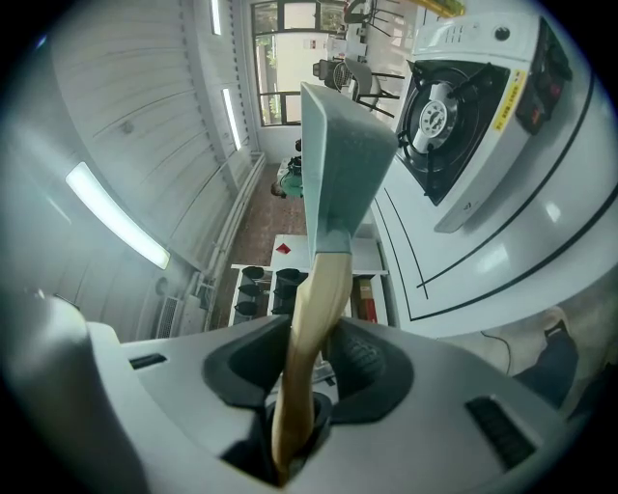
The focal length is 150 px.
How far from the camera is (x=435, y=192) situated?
16.2cm

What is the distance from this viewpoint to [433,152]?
0.149m

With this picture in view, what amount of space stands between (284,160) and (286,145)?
0.427 metres

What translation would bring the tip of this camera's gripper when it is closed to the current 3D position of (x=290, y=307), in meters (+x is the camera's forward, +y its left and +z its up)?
(1.281, 0.185, -0.575)

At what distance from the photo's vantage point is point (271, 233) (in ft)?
8.705

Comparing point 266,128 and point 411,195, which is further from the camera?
point 266,128

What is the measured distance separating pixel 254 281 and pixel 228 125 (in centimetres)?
286.7

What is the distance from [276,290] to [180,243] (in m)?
1.451

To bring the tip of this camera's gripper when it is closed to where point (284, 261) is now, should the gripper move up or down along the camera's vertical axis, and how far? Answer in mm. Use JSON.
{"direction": "down", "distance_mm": 152}

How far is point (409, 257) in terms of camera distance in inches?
12.90

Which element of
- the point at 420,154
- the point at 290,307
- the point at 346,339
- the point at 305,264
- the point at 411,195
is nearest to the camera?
the point at 346,339

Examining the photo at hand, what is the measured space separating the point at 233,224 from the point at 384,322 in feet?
8.822

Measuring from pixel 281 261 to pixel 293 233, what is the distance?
40.17 inches

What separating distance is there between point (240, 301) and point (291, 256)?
76.9 centimetres

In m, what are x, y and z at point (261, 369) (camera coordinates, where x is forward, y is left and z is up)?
(0.067, 0.028, -0.072)

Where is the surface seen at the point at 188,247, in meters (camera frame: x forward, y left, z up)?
(1.710, 1.696, -0.038)

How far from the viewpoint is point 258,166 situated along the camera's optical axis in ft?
10.997

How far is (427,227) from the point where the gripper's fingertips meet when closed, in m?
0.326

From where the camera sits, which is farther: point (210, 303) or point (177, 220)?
point (210, 303)

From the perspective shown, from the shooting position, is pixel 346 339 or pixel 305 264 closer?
pixel 346 339

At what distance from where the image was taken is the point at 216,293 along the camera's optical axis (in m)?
1.944

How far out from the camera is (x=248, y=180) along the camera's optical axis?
2.949 m

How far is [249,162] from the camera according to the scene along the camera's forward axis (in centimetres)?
340.4

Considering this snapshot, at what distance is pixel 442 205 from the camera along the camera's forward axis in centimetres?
15.5

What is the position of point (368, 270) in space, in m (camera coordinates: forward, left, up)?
(1.716, -0.731, -0.320)

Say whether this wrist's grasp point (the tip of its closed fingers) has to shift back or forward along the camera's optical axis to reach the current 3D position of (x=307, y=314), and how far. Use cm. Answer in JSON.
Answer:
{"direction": "back", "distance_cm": 2.9}

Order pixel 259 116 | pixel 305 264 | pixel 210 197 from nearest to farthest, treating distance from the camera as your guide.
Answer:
pixel 305 264 → pixel 210 197 → pixel 259 116
